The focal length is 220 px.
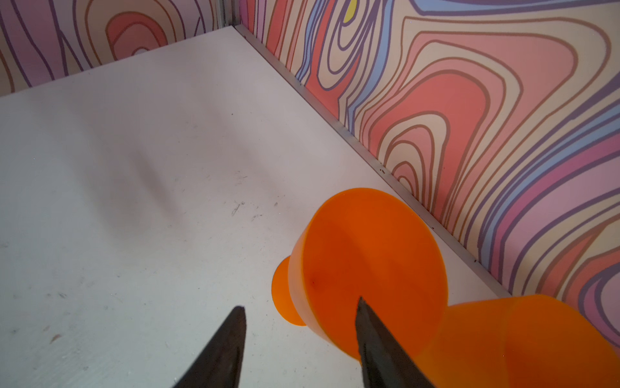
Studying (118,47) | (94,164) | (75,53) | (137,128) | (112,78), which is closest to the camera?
(94,164)

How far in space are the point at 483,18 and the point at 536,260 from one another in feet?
0.94

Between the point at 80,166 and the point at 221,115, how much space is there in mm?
187

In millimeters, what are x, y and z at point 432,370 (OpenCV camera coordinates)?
(90, 109, 143)

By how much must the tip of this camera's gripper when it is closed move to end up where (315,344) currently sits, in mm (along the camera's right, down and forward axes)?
(22, 105, 146)

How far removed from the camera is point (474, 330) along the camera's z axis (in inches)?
4.94

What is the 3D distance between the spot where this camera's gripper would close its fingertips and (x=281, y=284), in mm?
172

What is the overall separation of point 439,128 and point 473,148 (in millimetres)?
46

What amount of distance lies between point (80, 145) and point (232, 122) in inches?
7.62

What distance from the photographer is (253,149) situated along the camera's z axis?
328 mm

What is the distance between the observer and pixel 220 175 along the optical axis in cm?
30.1

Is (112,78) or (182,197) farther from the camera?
(112,78)

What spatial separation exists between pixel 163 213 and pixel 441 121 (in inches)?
14.73

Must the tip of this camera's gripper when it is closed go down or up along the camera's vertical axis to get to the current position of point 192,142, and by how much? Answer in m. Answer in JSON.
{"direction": "up", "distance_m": 0.121}

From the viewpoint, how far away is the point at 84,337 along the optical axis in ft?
0.68

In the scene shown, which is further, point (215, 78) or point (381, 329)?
point (215, 78)

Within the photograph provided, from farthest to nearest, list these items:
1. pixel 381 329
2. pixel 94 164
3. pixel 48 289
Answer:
1. pixel 94 164
2. pixel 48 289
3. pixel 381 329

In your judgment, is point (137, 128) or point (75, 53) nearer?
point (137, 128)

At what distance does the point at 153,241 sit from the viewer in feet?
0.83

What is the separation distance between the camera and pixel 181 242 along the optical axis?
0.843 ft

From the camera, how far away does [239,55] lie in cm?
40.7

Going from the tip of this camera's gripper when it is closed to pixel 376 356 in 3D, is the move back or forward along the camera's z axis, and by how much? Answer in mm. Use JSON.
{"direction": "back", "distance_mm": 23}

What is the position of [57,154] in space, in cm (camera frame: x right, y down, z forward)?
(-30.0, -4.7, 27.2)

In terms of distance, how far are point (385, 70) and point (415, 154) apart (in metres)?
0.12

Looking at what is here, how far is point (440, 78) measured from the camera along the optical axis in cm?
26.5

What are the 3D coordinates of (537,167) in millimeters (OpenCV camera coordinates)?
(268, -27, 242)

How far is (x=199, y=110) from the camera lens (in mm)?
340
